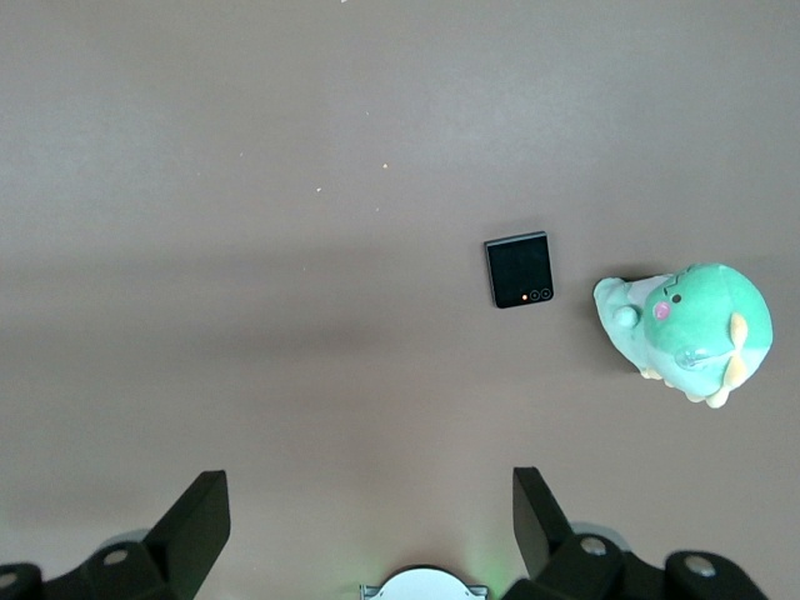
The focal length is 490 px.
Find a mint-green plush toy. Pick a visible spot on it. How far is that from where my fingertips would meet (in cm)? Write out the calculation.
Where the fingertips would meet: at (371, 478), depth ≈ 16.4 cm
Mint-green plush toy: at (693, 328), depth ≈ 42.2 cm
Forward = object depth - fingertip depth = 42.2 - 16.4 = 25.8 cm
Right of the fingertips ≈ 26.6 cm
Down from the fingertips ≈ -3.7 cm
Distance = sqrt(forward^2 + right^2 + down^2) = sqrt(25.8^2 + 26.6^2 + (-3.7)^2) = 37.2 cm
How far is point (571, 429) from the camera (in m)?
0.64
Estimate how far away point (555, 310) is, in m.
0.60
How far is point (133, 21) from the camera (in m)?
0.53
